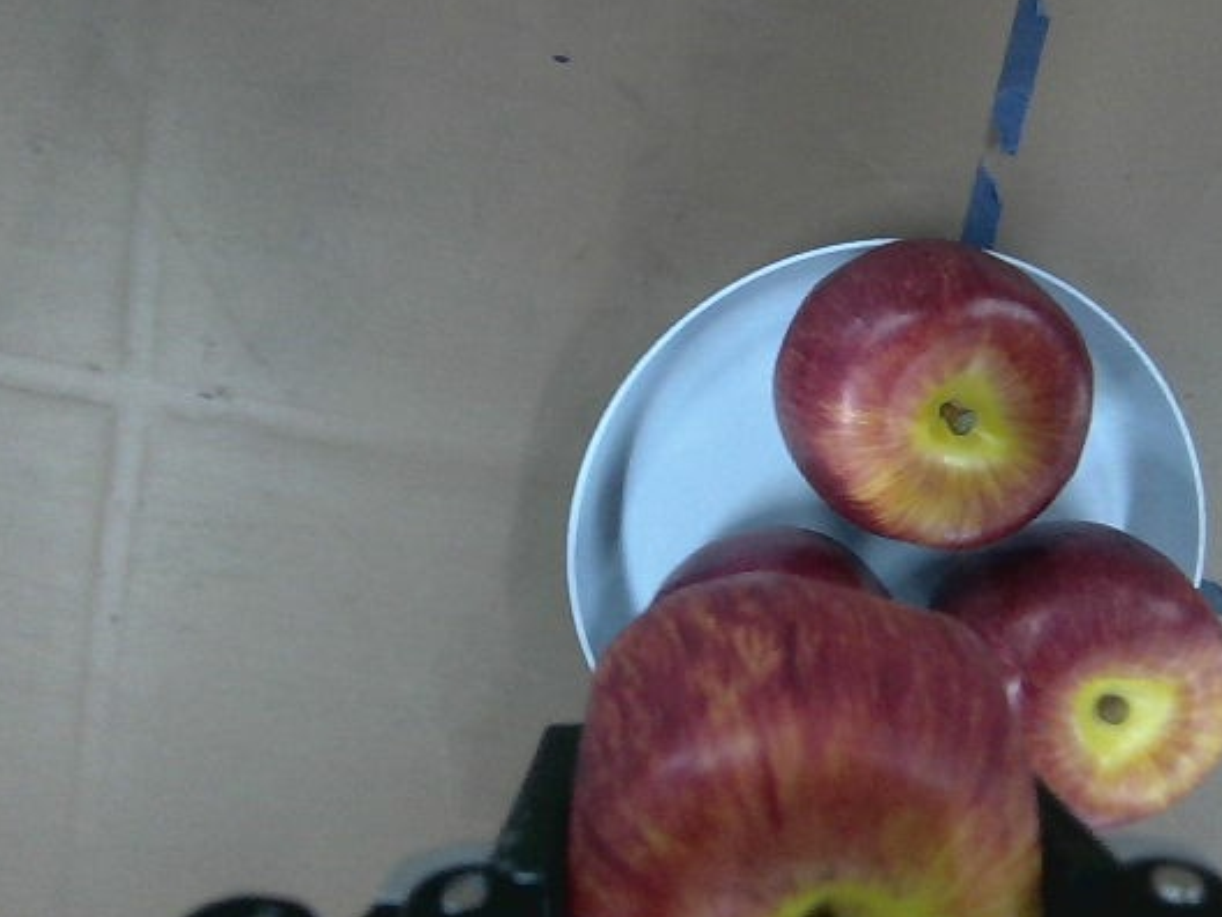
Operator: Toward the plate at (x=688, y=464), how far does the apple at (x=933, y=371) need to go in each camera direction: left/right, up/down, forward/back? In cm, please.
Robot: Left: 5.6 centimetres, down: 2.6 centimetres, forward: 7.0 centimetres.
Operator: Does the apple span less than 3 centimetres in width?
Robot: Nope.
